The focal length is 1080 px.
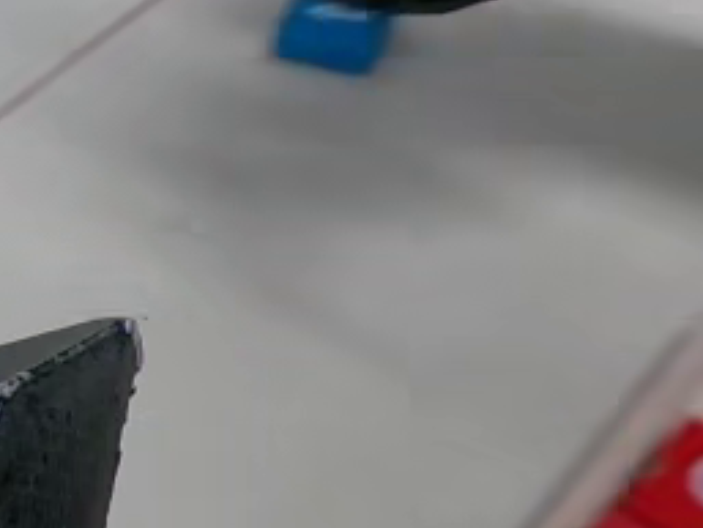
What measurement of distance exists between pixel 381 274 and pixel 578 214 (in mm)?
54

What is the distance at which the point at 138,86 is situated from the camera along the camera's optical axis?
0.295 metres

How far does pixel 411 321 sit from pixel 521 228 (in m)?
0.040

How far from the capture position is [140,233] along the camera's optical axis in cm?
26.2

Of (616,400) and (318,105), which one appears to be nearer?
(616,400)

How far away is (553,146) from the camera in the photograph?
11.26 inches

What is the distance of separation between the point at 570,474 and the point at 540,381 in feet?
0.079

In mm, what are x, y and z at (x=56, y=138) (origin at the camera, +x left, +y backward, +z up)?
(75, -281, 32)

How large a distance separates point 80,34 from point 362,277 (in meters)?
0.113

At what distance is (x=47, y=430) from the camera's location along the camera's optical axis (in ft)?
0.265

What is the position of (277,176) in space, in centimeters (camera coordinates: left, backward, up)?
(1.9, -27.7, 2.2)

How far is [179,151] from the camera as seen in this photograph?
28.1cm

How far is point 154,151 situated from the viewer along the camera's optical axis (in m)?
0.280

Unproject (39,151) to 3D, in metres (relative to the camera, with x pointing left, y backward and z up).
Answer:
(0.079, -0.278, 0.028)

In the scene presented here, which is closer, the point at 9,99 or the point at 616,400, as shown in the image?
the point at 616,400

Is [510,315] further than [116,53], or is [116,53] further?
[116,53]

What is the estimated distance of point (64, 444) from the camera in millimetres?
85

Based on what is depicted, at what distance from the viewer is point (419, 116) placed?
0.293 meters

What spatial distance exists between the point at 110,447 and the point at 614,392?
0.163m

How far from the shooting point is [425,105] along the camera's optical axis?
296 mm
